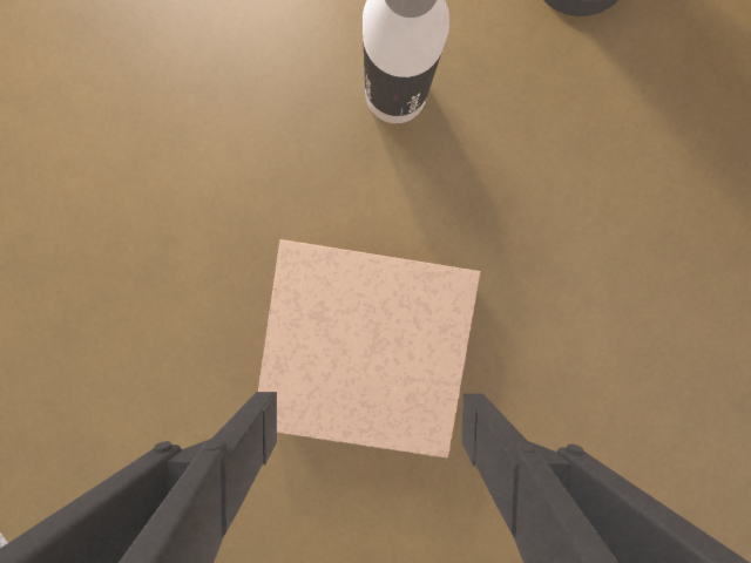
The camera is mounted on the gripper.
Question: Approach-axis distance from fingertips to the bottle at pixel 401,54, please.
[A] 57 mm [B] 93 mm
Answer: A

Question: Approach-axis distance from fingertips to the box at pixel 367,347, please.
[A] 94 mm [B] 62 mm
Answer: A

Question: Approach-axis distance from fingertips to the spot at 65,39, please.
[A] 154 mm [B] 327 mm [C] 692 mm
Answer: A

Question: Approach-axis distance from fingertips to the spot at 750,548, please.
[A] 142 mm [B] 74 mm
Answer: A

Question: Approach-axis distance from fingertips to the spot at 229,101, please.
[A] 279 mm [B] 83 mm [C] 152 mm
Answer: C

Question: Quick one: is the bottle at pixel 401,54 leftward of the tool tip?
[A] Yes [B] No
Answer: B

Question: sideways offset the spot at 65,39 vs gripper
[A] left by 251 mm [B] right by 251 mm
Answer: A

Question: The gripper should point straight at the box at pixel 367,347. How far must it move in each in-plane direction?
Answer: left by 1 mm; up by 8 mm

